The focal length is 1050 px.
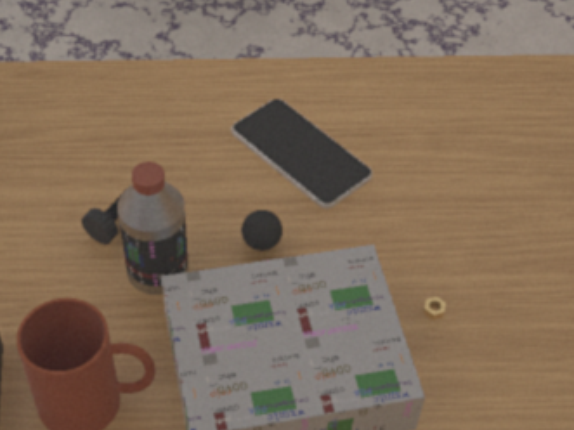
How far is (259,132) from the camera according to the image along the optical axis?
1.181 meters

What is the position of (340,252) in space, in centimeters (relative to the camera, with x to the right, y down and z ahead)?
(5.2, 3.6, 100.9)

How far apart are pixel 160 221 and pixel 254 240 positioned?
12.6 centimetres

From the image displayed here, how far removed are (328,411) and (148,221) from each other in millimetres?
241

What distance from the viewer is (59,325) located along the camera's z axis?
924 millimetres

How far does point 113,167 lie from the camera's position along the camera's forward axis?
1.151 meters

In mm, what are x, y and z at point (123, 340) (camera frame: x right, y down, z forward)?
(-158, 122, 1007)

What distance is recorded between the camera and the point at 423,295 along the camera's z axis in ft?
3.463

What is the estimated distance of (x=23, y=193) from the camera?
1122mm

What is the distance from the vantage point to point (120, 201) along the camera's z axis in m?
0.980

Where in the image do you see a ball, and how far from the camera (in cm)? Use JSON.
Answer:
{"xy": [262, 229], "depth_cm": 105.3}

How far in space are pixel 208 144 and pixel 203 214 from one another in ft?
0.332

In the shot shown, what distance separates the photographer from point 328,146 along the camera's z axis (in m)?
1.171

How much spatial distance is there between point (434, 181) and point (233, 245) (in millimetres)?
238

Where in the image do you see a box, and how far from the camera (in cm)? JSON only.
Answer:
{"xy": [288, 356], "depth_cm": 93.2}

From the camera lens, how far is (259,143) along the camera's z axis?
1171 mm
